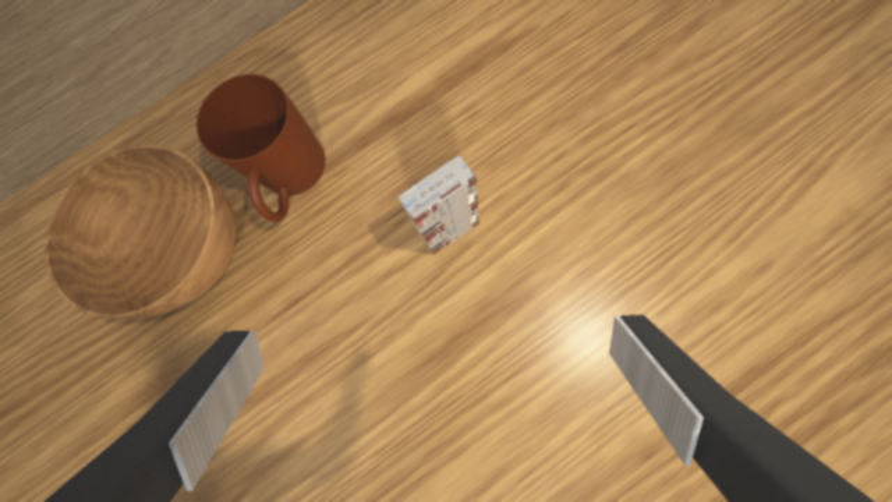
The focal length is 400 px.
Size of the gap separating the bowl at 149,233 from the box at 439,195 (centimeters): 16.8
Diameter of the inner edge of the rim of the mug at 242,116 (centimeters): 8.3
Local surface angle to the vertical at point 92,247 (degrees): 20
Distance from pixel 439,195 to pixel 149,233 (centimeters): 34.1
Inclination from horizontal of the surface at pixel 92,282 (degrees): 74
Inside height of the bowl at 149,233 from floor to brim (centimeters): 7.9
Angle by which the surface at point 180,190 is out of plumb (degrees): 37
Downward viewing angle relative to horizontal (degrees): 76
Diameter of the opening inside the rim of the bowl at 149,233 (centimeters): 15.3
